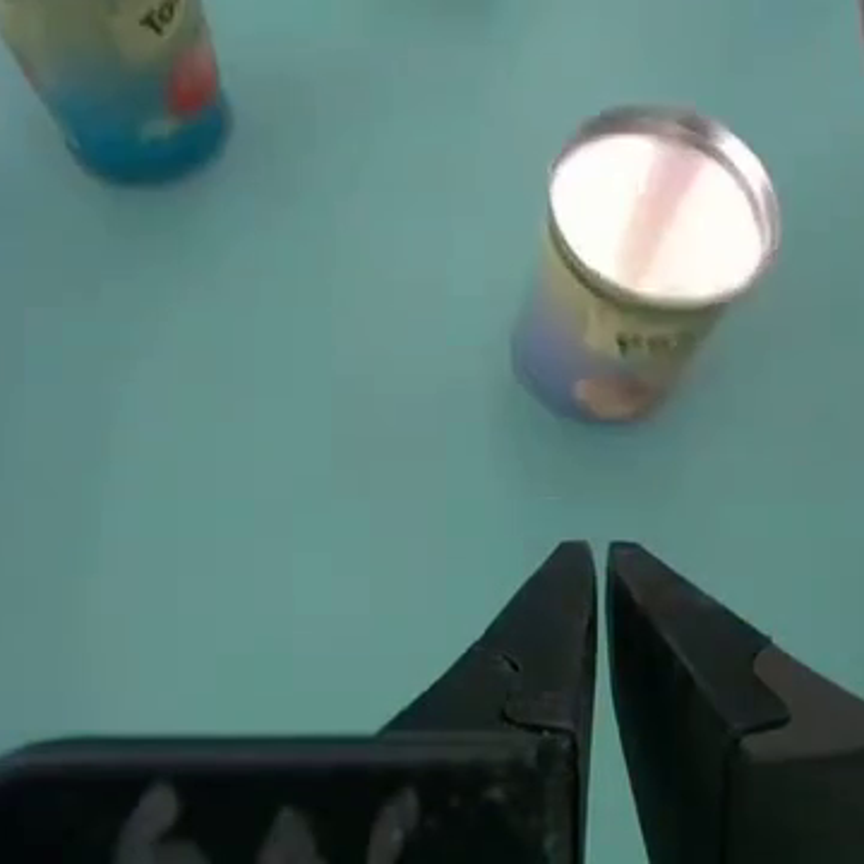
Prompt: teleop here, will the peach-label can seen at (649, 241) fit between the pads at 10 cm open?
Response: Yes.

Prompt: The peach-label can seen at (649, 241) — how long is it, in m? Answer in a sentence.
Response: Measured along its longest side, the peach-label can seen at (649, 241) is about 0.112 m.

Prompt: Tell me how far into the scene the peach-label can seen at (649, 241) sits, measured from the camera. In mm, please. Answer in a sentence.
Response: The peach-label can seen at (649, 241) is at a depth of 217 mm.

